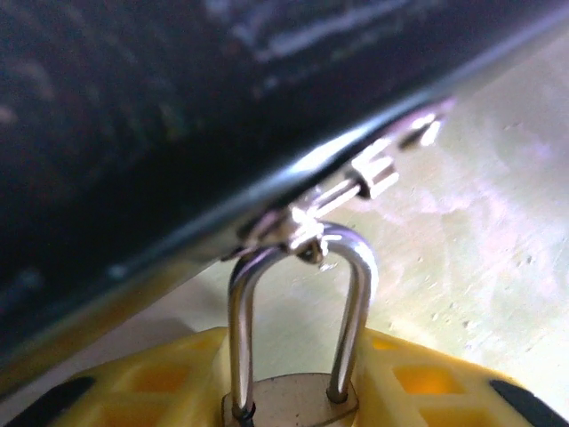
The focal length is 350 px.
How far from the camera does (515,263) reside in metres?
0.127

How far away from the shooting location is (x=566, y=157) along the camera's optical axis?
5.74 inches

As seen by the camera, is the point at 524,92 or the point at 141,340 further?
the point at 524,92

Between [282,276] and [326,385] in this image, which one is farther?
[282,276]

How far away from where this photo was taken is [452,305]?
11.7 cm

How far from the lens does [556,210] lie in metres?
0.138

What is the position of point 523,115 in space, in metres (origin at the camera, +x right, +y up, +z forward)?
(0.100, 0.041, 0.145)

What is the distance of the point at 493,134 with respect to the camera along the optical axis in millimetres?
139

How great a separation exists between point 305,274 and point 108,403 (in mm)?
62

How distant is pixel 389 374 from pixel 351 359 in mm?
13

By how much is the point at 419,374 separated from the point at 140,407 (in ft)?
0.176

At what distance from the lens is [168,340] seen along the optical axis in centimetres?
9.4

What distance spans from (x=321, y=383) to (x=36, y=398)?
0.068 m

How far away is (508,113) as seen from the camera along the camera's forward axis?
5.64 inches

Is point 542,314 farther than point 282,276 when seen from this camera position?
Yes

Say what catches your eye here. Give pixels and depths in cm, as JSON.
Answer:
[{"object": "brass padlock", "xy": [293, 403], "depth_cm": 7.4}]

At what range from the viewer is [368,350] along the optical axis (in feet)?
0.250

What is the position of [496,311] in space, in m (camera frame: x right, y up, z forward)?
(0.074, -0.034, 0.121)
